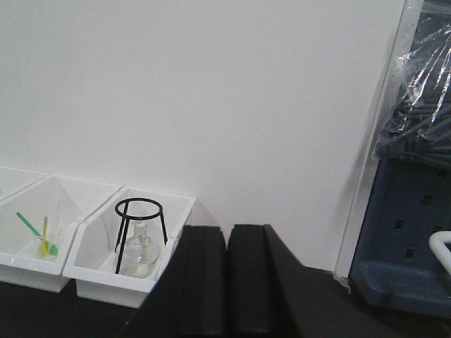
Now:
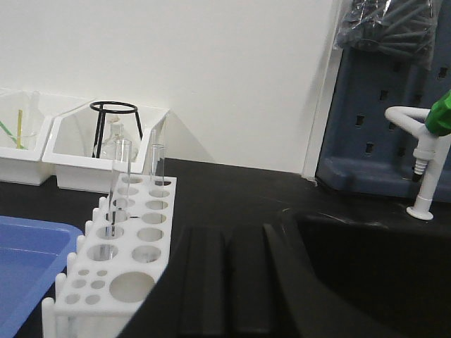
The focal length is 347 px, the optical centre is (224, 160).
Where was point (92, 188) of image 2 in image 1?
[111, 300]
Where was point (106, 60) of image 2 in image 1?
[135, 150]
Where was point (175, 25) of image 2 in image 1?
[205, 119]
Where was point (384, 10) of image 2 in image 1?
[429, 124]
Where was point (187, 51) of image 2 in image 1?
[216, 144]
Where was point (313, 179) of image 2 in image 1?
[346, 282]
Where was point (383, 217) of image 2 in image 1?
out of view
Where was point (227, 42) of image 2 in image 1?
[258, 136]
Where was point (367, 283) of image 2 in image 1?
out of view
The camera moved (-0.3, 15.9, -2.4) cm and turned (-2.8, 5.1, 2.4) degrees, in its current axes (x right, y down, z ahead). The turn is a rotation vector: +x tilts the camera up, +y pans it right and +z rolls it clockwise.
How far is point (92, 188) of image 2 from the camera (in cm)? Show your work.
Same point in image 1: (111, 300)
Lens distortion: small
Corrected for the turn = (111, 300) rotated by (2.8, -5.1, -2.4) degrees = (84, 290)
Disparity in y = 290 - 188 = 102 px
Pixels from centre = 290 - 160 = 130 px
Depth = (focal length · move down - pixels from centre · move ahead) / disparity = (347 · 15.9 - 130 · (-2.4)) / 102 = (5517.3 - (-312)) / 102 = 5829.3 / 102 = 57.1 cm
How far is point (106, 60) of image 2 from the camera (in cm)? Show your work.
Same point in image 1: (135, 150)
Lens distortion: small
Corrected for the turn = (135, 150) rotated by (2.8, -5.1, -2.4) degrees = (100, 137)
Disparity in y = 137 - 60 = 77 px
Pixels from centre = 137 - 160 = -23 px
Depth = (focal length · move down - pixels from centre · move ahead) / disparity = (347 · 15.9 - (-23) · (-2.4)) / 77 = (5517.3 - 55.2) / 77 = 5462.1 / 77 = 70.9 cm
